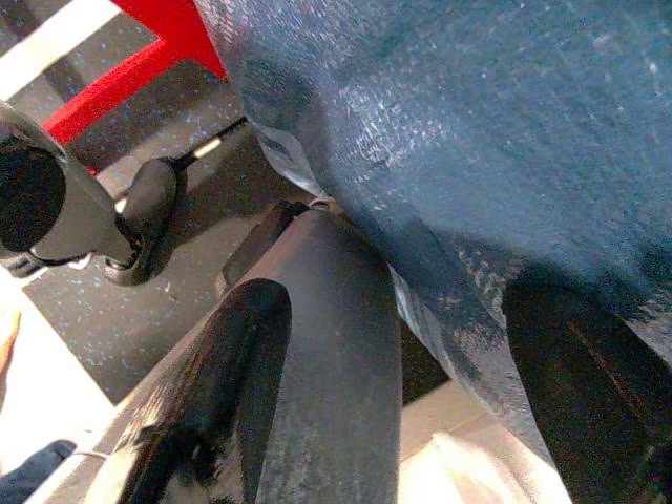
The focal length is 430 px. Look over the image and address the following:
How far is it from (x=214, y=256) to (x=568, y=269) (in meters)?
0.55

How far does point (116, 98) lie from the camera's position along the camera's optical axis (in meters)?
0.46

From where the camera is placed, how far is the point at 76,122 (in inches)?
18.42

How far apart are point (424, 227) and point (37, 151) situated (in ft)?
0.90

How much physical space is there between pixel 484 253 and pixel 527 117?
42 mm

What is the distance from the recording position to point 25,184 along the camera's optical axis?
0.884 feet

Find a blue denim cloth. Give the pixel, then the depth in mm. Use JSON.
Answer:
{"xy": [473, 135], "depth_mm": 89}

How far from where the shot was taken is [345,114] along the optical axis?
12.5 cm

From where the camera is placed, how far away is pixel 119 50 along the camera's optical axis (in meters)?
0.55

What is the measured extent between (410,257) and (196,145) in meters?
0.50

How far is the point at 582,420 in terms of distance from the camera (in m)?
0.07

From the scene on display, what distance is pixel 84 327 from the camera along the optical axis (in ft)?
2.10

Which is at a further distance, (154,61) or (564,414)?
(154,61)

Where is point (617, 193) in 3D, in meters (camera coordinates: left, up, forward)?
(-0.049, 0.009, 0.074)

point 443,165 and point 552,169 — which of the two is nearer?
point 552,169

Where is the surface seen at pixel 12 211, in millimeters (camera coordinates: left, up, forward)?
(203, 21, 264)

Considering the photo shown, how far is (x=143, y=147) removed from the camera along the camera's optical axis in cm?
58.2
